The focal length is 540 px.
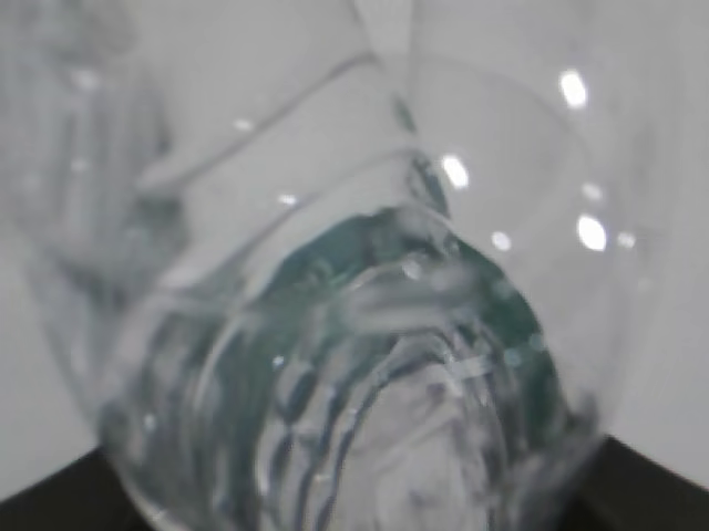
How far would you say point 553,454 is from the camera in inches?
3.02

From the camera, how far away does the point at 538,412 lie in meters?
0.088

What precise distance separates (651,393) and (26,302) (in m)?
0.351

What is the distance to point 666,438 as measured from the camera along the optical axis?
0.353 metres

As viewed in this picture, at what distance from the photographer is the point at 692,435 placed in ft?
1.142

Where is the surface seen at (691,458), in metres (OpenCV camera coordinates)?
(0.213, 0.136, 0.348)

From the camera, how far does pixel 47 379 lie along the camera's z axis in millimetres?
212

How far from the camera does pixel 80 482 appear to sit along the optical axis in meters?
0.069

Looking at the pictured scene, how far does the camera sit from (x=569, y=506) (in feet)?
0.209

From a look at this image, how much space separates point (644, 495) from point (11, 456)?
0.215 metres

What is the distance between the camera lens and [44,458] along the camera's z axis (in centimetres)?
21.1

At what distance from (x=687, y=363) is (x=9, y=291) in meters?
0.367

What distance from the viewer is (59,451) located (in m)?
0.217

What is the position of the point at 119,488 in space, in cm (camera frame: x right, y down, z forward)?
(-3.0, 3.0, 6.8)

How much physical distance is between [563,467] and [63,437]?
8.27 inches

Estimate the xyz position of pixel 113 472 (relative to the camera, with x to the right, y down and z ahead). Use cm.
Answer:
(-3.2, 3.0, 7.2)
